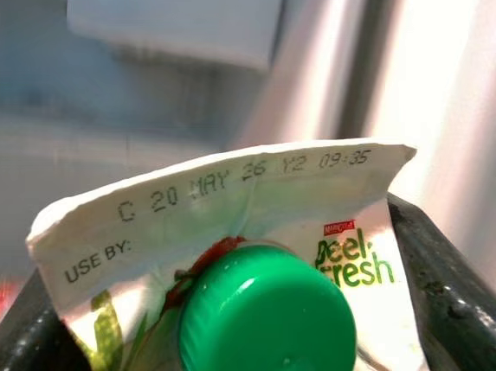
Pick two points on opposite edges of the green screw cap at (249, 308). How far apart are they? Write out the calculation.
Actual span ≈ 3.1 cm
Edges: (182, 308), (350, 308)
Span in the image = 350 - 182 = 168 px
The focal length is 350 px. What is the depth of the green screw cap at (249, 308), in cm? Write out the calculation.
Depth = focal length · actual span / span in the image = 350 · 3.1 / 168 = 6.5 cm
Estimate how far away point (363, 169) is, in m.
0.073
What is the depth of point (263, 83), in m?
0.369
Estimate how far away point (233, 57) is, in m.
0.316
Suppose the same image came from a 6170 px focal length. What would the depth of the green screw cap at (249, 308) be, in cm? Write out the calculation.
Depth = focal length · actual span / span in the image = 6170 · 3.1 / 168 = 113.9 cm
